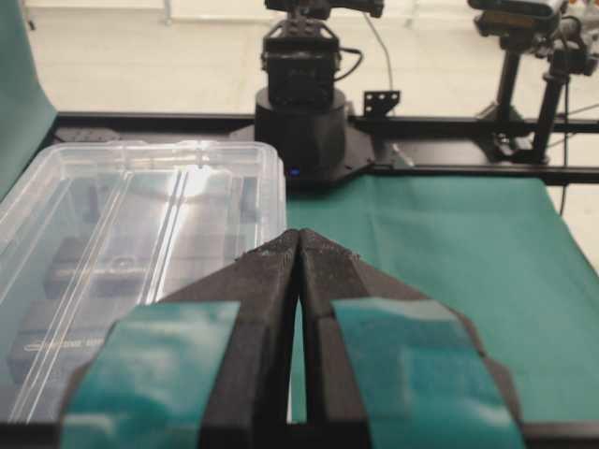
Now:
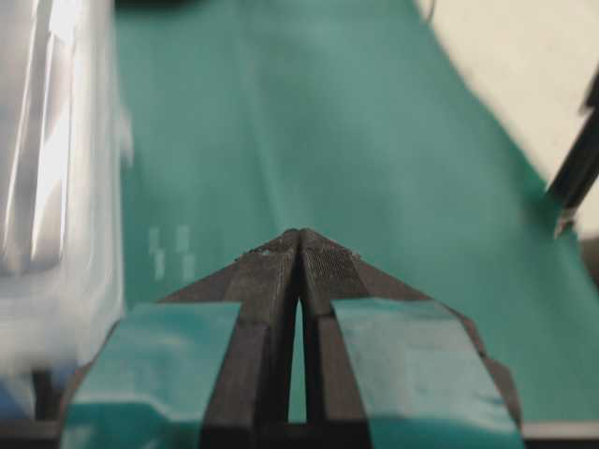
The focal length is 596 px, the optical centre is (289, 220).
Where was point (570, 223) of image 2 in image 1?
out of view
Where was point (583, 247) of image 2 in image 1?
out of view
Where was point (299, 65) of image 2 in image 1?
[430, 258]
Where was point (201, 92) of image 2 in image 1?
hidden
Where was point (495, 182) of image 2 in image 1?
out of view
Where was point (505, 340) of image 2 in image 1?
out of view
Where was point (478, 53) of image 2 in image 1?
out of view
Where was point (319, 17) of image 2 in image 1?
[449, 214]
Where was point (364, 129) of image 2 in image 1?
[497, 323]
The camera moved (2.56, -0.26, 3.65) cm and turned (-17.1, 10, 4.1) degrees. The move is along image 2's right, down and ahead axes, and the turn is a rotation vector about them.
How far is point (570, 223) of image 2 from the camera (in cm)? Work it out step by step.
Match in image 1: out of view, so can't triangulate
Depth ≈ 48.8 cm
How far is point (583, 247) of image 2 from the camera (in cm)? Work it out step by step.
Match in image 1: out of view, so can't triangulate
Depth ≈ 47.2 cm
